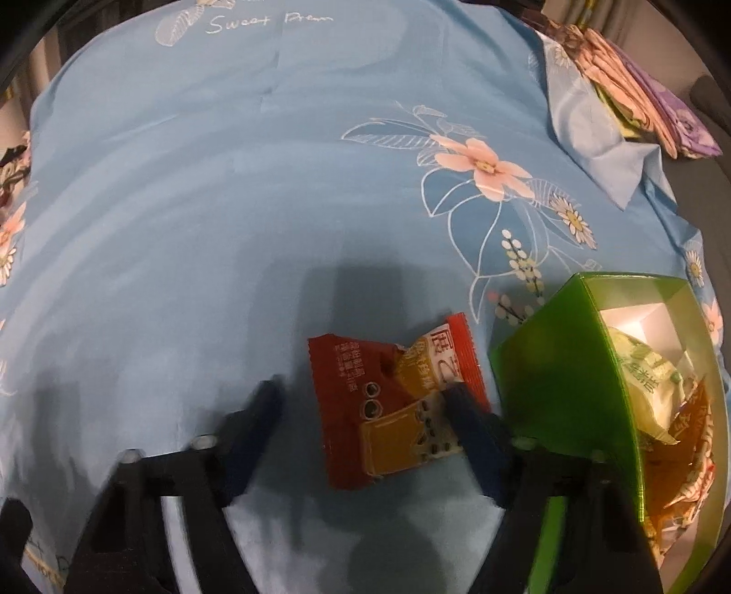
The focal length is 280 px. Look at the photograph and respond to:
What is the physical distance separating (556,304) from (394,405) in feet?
0.239

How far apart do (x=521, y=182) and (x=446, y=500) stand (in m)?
0.266

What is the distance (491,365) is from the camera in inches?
5.23

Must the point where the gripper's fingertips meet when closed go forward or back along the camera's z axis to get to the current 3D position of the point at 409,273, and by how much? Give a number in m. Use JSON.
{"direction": "forward", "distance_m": 0.023}

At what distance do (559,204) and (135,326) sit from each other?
0.362 meters

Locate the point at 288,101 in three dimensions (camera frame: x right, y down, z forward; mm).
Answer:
(-83, -233, 238)

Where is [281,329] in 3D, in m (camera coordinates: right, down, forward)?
(-0.039, 0.008, 0.129)

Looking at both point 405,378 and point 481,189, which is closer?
point 405,378

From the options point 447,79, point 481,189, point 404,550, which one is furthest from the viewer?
point 447,79

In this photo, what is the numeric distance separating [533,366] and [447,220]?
115mm

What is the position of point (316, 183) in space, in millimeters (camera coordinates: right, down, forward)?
(-32, -89, 178)

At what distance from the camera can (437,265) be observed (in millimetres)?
158

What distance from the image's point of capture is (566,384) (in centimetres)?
8.2

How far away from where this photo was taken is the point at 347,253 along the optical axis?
15.3 centimetres

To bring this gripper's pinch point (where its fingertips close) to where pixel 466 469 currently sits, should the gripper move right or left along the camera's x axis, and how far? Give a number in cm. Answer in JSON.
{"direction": "right", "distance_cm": 4.5}

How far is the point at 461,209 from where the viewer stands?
18.5 cm

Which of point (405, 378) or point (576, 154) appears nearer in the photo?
point (405, 378)

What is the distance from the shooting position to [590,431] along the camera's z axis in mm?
67

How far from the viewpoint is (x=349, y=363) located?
109 millimetres

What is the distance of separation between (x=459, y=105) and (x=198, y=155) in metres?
0.327

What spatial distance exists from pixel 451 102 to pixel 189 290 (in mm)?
381

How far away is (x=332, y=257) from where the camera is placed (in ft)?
0.496

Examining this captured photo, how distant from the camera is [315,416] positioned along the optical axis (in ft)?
0.370

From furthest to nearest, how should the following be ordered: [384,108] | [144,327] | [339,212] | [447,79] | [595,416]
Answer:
[447,79] → [384,108] → [339,212] → [144,327] → [595,416]

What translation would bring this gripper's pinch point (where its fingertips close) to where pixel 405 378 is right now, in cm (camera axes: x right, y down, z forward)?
(1.5, -1.1, -2.0)

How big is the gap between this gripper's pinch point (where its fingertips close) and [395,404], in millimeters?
28

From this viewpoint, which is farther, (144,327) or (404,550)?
(144,327)
